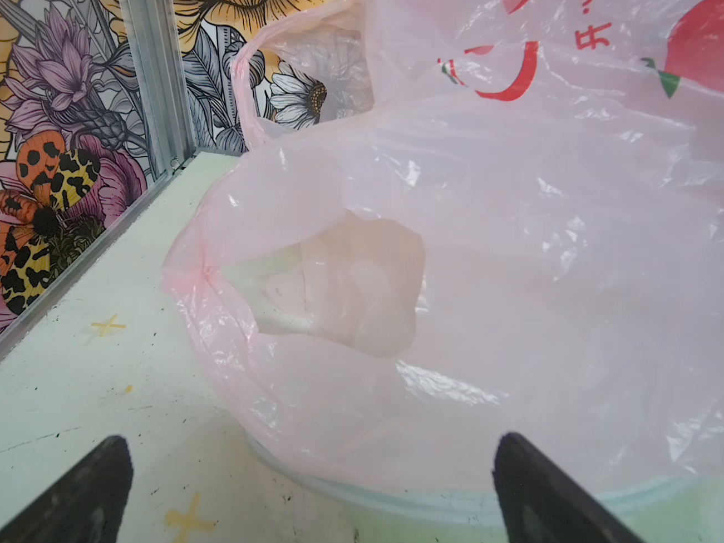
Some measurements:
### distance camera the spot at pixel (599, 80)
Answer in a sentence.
Its depth is about 20.6 centimeters.

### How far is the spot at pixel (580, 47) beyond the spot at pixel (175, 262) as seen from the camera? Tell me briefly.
by 6.3 centimeters

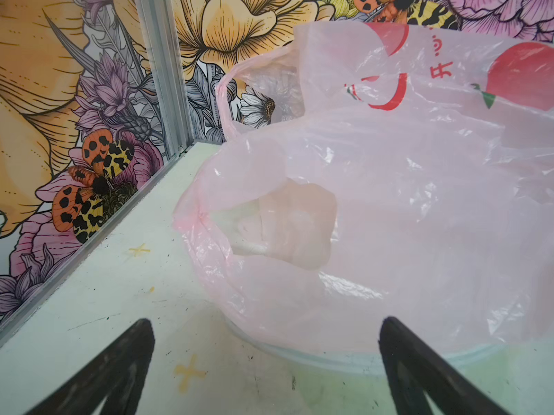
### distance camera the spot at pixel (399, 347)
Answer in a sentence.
Its depth is about 8.3 centimeters.

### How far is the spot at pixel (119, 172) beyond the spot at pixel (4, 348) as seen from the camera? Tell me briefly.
by 17.4 centimeters

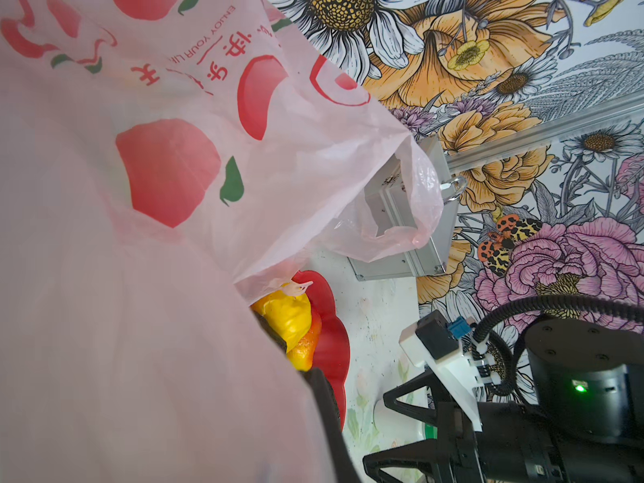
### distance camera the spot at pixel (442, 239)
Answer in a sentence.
Its depth is about 47.1 centimeters.

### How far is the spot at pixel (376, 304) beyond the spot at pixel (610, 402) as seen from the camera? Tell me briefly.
by 38.7 centimeters

